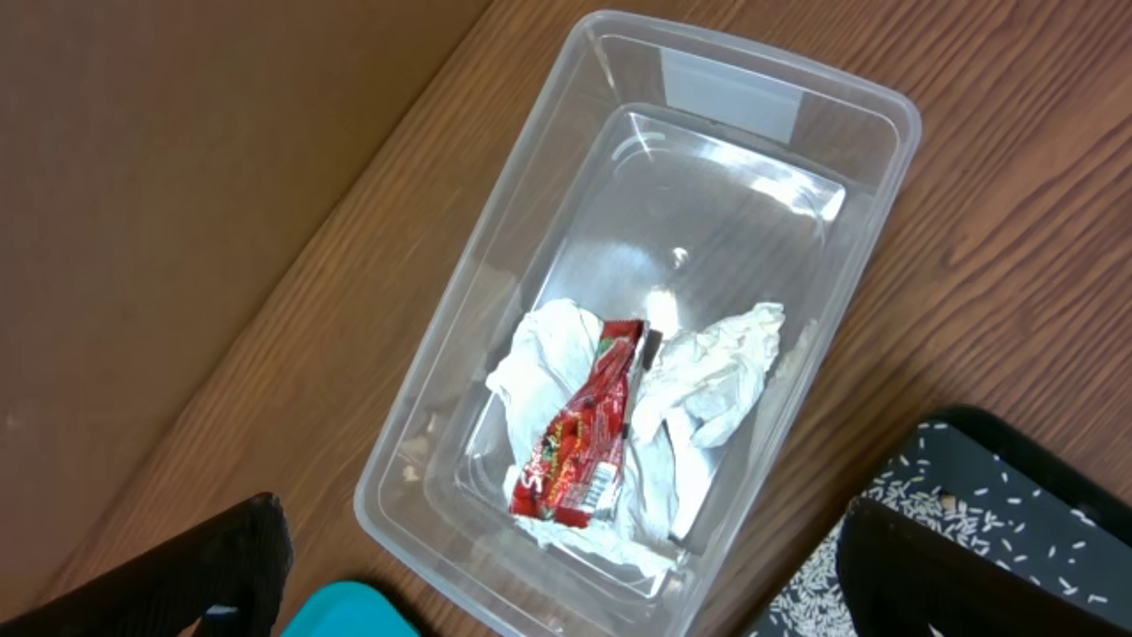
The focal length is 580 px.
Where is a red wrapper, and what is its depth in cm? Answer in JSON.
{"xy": [568, 485], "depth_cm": 34.2}
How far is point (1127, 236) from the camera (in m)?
0.320
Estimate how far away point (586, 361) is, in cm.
38.3
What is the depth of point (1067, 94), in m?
0.336
